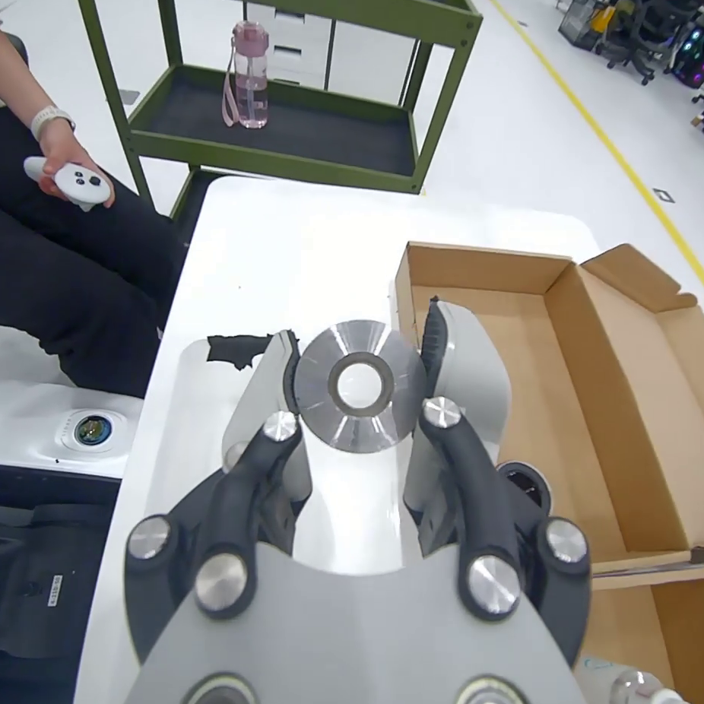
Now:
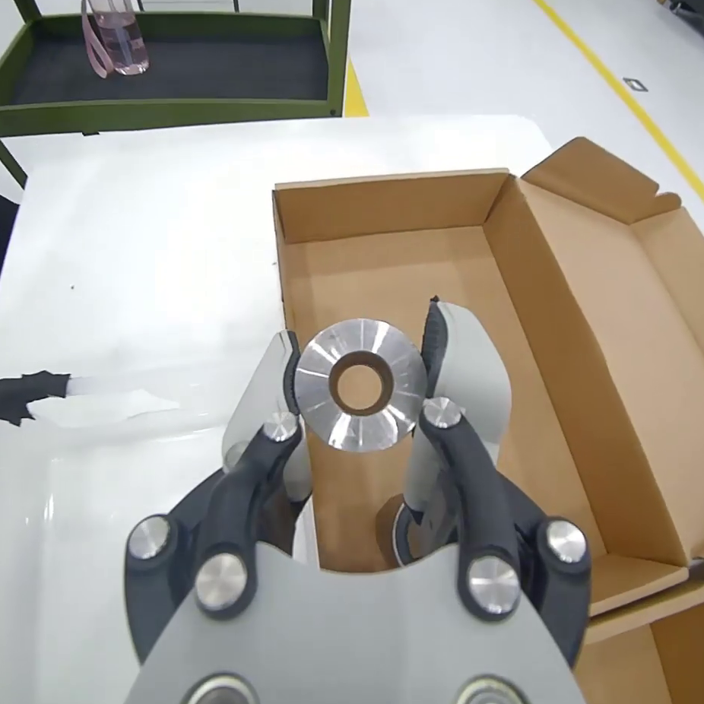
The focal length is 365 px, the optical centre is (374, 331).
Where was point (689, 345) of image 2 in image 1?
[697, 412]
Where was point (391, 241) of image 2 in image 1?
[474, 295]
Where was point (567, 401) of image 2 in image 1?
[602, 432]
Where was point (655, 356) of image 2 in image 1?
[671, 410]
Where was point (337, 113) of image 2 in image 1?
[417, 188]
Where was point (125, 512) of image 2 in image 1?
hidden
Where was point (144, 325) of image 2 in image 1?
[291, 325]
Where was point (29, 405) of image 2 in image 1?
[256, 358]
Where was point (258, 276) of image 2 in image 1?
[376, 304]
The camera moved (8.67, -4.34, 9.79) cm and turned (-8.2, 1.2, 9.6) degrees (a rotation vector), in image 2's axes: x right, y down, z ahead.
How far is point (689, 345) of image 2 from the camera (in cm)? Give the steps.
Match in image 1: (697, 412)
Lens distortion: too large to triangulate
Depth by eye ≈ 34.3 cm
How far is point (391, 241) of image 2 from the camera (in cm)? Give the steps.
Match in image 1: (474, 295)
Lens distortion: small
Without the rotation = (474, 295) rotated by (8.2, -1.2, -9.6) degrees = (457, 226)
Disparity in x = 457 - 391 = 66 px
Pixels from centre = 457 - 374 = 83 px
Depth = (focal length · move right - pixels from centre · move ahead) / disparity = (365 · 8.67 - 83 · 9.79) / 66 = (3164.55 - 812.57) / 66 = 2351.98 / 66 = 35.6 cm
